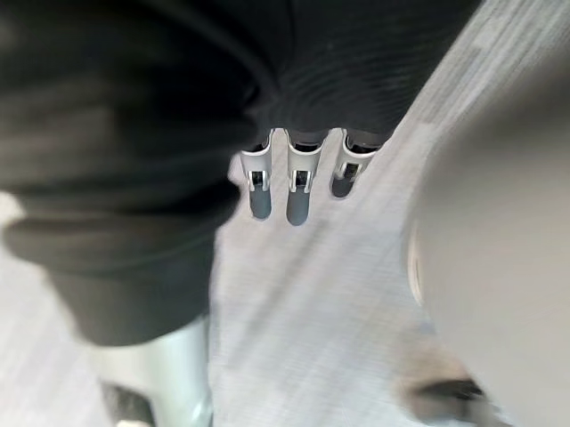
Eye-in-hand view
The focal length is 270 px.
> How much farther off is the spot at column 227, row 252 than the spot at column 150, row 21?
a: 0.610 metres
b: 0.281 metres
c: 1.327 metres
a
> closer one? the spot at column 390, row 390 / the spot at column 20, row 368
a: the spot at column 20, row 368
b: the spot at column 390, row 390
b
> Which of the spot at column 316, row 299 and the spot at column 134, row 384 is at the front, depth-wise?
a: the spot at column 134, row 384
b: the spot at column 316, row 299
a
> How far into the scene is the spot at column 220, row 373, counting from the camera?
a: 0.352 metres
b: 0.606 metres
b
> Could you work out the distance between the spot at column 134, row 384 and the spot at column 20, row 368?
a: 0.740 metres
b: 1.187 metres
b
